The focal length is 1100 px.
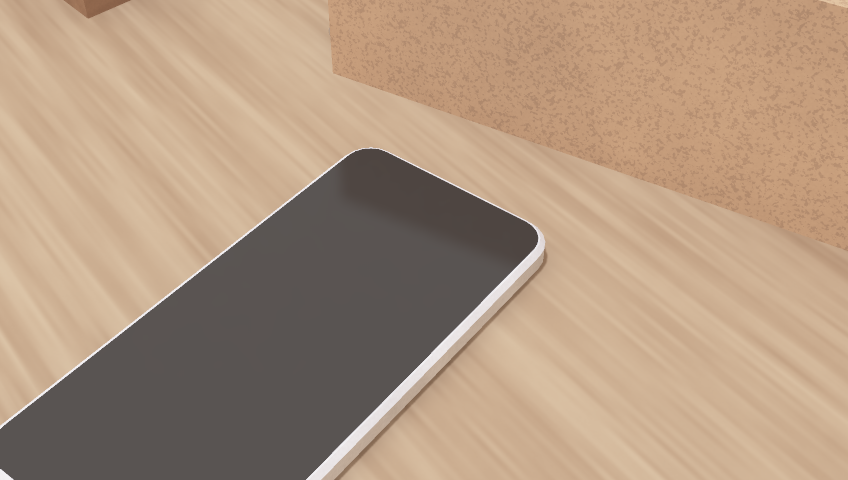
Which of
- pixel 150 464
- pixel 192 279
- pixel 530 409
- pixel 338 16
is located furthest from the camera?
pixel 338 16

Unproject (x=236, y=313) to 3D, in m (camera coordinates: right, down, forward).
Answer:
(-0.049, 0.019, 0.289)

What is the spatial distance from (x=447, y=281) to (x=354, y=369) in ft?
0.127

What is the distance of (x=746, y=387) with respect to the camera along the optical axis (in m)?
0.282

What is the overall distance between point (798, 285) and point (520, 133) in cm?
9.9

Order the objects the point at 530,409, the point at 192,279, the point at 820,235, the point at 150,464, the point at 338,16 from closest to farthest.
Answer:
the point at 150,464
the point at 530,409
the point at 192,279
the point at 820,235
the point at 338,16

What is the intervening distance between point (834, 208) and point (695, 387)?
0.072 m

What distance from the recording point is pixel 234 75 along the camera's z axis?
0.379m

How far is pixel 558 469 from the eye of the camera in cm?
26.4

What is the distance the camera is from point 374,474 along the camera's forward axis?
0.862ft

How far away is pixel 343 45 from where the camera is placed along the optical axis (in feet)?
1.212

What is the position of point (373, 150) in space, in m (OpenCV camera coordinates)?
(-0.016, -0.027, 0.337)

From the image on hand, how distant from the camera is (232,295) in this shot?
11.55 inches

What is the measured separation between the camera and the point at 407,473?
263mm

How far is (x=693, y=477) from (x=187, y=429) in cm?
12.1

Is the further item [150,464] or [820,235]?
[820,235]

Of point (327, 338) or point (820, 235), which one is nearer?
point (327, 338)

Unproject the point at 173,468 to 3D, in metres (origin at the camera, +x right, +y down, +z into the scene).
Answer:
(-0.058, 0.053, 0.254)

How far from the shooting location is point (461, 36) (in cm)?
34.1

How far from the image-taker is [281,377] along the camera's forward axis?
273 millimetres

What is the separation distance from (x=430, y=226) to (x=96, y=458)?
111 millimetres

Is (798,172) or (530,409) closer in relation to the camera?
(530,409)
